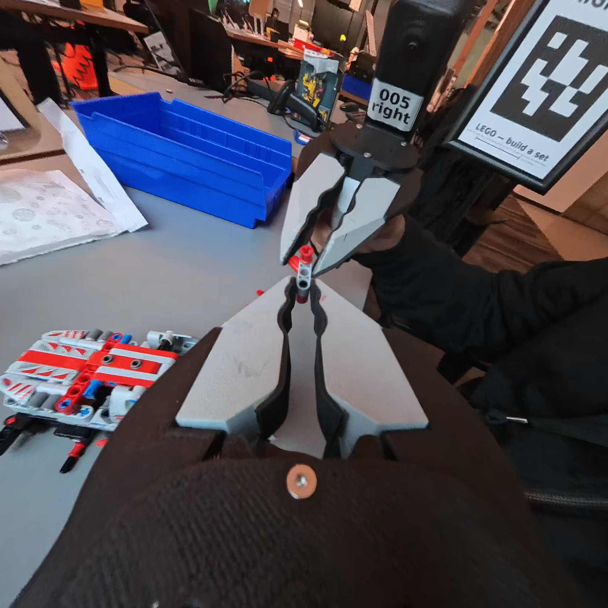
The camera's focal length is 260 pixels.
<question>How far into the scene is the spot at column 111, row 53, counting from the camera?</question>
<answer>112.0 inches.</answer>
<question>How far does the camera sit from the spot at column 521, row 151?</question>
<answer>21.5 inches.</answer>
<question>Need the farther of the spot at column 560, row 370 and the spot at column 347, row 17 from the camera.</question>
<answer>The spot at column 347, row 17.</answer>
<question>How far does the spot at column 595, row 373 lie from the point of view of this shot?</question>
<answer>9.0 inches.</answer>
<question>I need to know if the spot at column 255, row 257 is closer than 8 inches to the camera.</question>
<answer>No.</answer>
